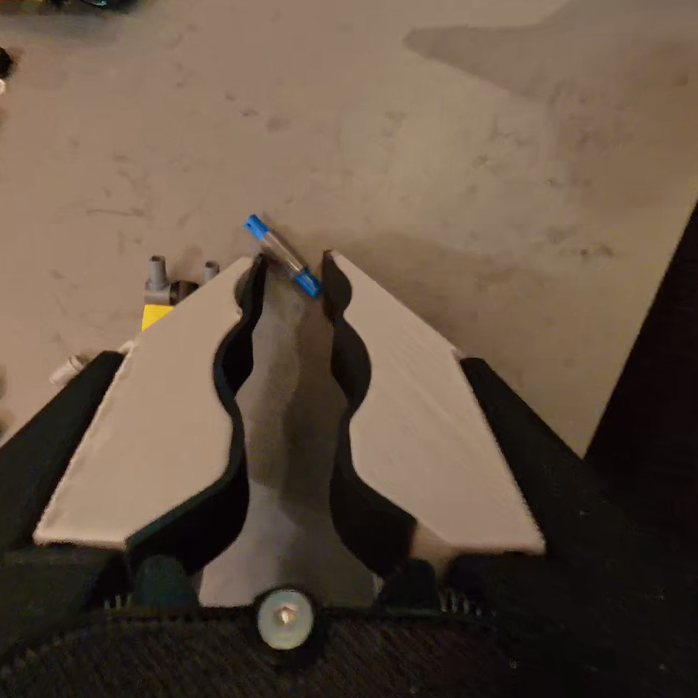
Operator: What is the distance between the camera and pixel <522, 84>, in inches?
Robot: 6.6 inches
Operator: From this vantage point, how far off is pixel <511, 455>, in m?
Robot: 0.080 metres
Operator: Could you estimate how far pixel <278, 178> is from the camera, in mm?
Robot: 154 millimetres
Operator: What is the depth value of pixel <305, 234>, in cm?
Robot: 15.4 centimetres
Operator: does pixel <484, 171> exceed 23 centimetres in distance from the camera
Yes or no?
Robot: no
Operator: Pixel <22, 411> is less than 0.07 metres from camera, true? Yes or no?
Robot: no
